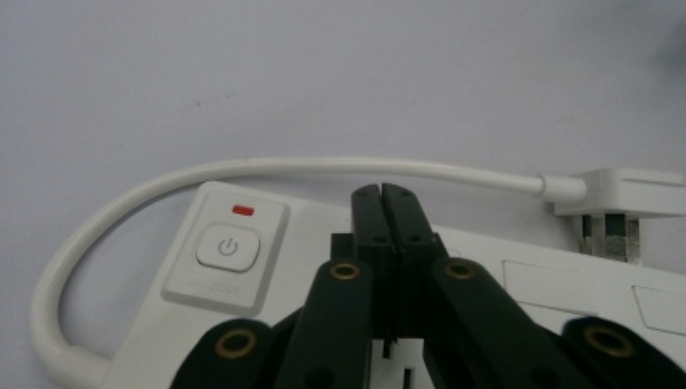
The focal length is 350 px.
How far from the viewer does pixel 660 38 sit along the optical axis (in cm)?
25.8

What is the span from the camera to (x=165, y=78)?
0.18 m

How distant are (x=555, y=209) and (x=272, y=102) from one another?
0.14 meters

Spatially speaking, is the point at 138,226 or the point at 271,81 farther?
the point at 271,81

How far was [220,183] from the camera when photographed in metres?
0.12

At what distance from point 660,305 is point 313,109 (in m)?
0.16

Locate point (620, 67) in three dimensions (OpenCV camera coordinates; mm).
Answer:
(185, -85, 233)

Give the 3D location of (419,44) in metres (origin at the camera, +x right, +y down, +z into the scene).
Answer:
(0.049, -0.096, 0.223)

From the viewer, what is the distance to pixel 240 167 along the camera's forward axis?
147mm

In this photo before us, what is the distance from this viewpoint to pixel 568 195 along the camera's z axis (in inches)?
5.45

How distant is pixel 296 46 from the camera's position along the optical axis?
0.685ft

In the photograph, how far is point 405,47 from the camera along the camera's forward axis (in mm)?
219

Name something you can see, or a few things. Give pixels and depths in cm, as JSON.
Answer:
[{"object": "power button", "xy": [228, 247], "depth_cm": 10.7}, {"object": "power strip", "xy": [266, 243], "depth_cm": 11.0}]

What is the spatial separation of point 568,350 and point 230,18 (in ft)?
0.77

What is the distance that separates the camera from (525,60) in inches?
8.86

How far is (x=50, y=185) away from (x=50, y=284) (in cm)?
5.0

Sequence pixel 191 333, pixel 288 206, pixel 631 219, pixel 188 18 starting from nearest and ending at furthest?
pixel 191 333 < pixel 288 206 < pixel 631 219 < pixel 188 18

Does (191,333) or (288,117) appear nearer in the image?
(191,333)
